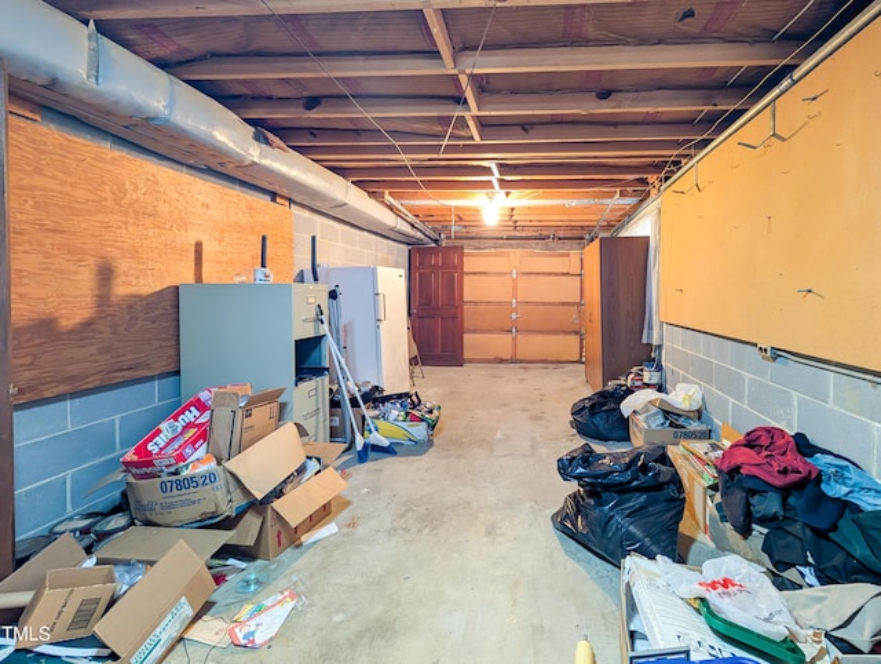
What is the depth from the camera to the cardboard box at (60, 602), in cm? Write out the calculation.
Opposite edges: (21, 615), (113, 596)
Actual size parallel to the image plane: about 28.7 cm
Size in the image = sqrt((113 - 21)^2 + (615 - 596)^2) = 94 px
Focal length: about 450 px
Distance = focal length * actual size / size in the image = 450 * 28.7 / 94 = 137.4 cm
